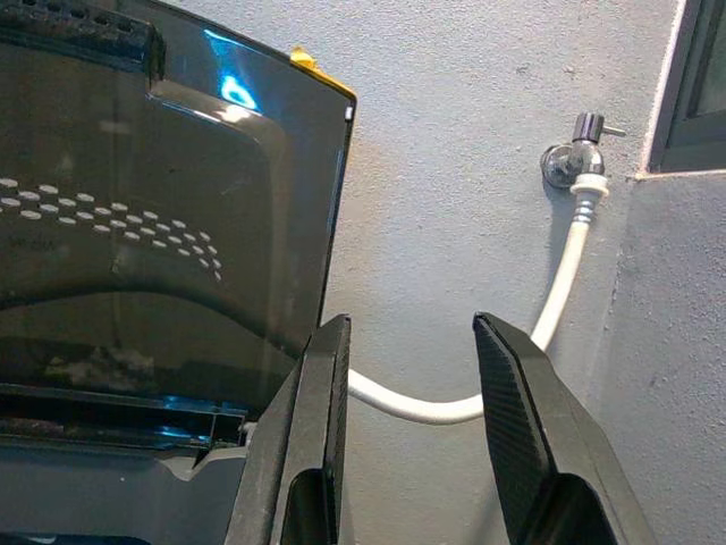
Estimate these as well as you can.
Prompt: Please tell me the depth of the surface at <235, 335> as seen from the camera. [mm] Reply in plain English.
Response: Measured from the camera, the surface at <235, 335> is 361 mm away.

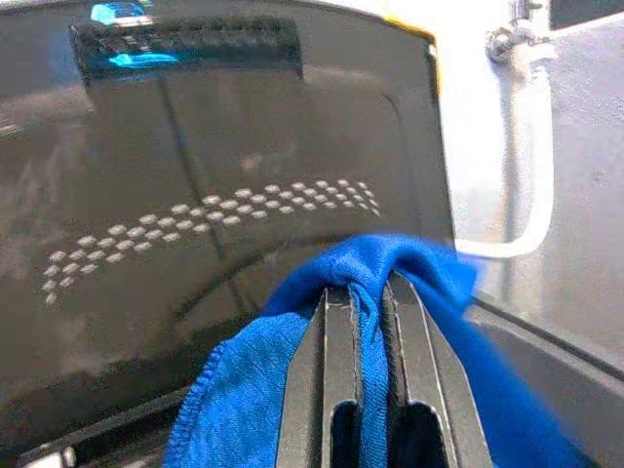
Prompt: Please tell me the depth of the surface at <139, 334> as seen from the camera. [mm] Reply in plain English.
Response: Measured from the camera, the surface at <139, 334> is 307 mm away.

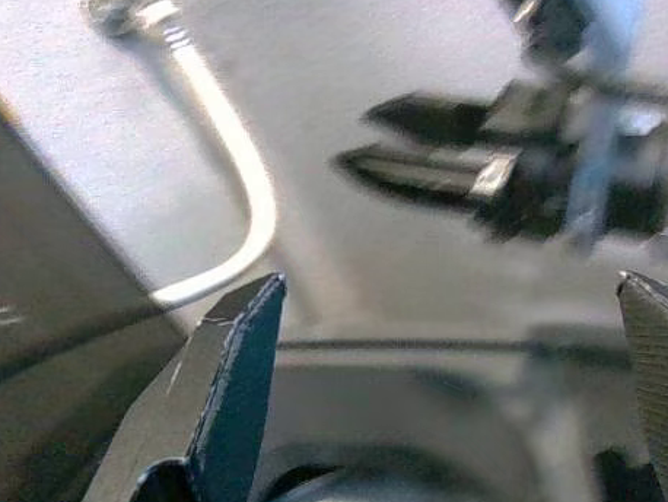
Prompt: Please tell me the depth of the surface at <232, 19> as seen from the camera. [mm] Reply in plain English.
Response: Measured from the camera, the surface at <232, 19> is 724 mm away.

